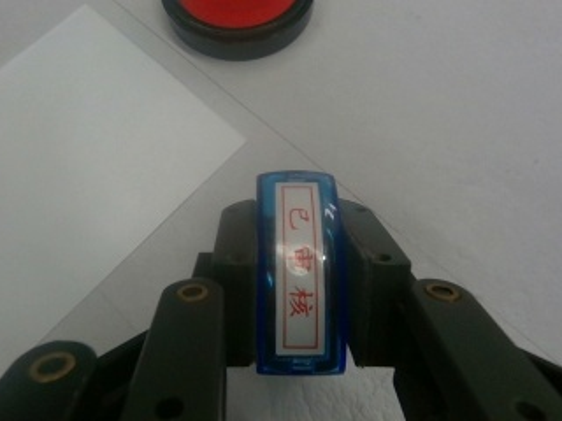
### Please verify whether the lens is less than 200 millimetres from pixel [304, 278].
Yes.

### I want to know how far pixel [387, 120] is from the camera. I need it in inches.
6.4 inches.

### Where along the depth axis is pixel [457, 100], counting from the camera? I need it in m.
0.165 metres.

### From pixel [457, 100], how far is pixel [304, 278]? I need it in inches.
4.9 inches.

